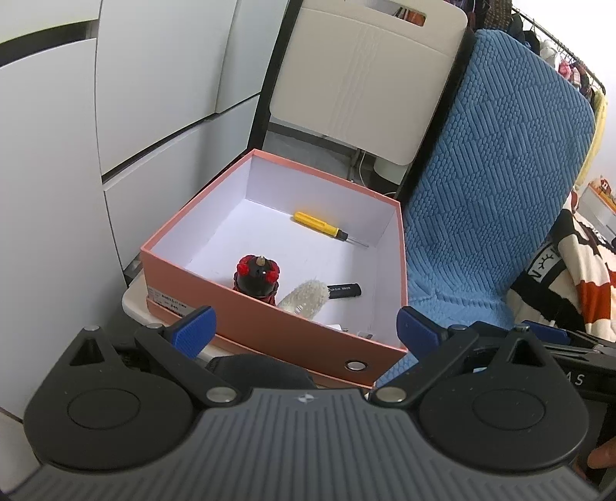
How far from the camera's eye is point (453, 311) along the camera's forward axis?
0.531m

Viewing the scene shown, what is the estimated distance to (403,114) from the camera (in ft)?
1.552

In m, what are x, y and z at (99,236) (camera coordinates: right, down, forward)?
(-0.360, -0.015, 0.401)

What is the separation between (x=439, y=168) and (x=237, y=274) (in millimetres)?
405

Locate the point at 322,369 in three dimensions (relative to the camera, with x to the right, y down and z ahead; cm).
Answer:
(1.6, 15.4, 33.3)

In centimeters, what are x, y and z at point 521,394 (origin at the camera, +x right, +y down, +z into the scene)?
(5.3, 3.7, 5.0)

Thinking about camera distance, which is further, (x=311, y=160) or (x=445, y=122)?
(x=311, y=160)

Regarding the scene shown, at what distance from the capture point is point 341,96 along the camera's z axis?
490 millimetres

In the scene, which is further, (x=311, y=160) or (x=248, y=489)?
(x=311, y=160)

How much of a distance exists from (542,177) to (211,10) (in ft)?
2.444

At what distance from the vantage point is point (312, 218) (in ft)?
1.955

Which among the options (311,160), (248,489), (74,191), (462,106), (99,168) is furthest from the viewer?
(311,160)

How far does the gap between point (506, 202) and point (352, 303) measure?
0.393 m

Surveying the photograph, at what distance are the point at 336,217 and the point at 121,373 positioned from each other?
555 mm

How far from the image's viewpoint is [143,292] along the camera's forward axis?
0.387m

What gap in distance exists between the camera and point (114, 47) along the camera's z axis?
0.252m

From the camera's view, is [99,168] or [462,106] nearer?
[99,168]

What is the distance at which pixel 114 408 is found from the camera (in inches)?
1.84

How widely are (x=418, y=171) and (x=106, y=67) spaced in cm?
55.6

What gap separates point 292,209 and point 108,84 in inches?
16.99

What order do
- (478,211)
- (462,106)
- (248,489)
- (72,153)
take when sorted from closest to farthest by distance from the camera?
(248,489), (72,153), (462,106), (478,211)

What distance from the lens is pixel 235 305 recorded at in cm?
29.2

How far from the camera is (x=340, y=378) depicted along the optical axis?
1.102 feet
